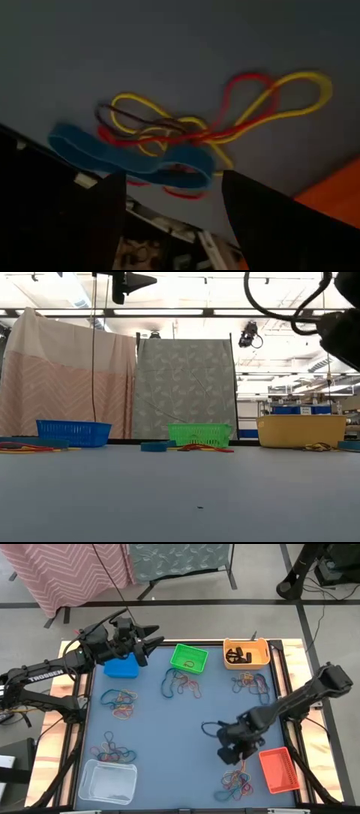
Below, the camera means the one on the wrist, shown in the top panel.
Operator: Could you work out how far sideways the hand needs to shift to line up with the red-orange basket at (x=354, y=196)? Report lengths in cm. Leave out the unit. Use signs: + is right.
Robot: 10.5
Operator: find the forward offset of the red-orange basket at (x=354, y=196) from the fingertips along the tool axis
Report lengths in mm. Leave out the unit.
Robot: 22
